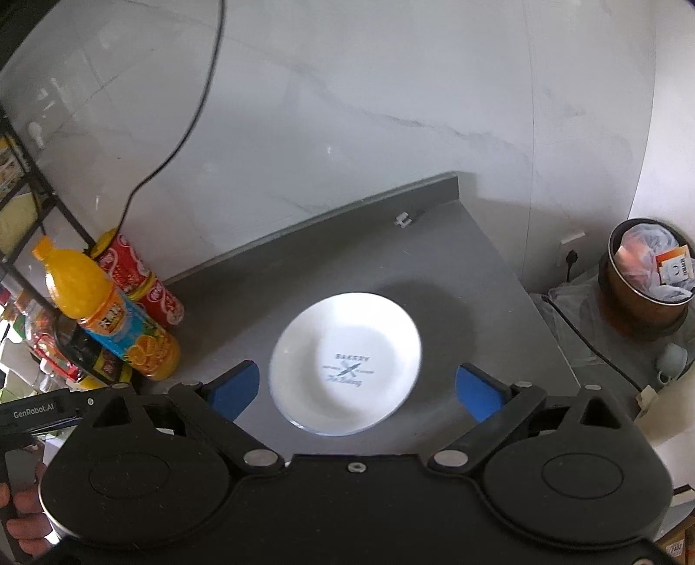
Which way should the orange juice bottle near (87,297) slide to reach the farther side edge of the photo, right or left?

right

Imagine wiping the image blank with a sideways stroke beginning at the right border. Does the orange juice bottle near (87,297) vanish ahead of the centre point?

no

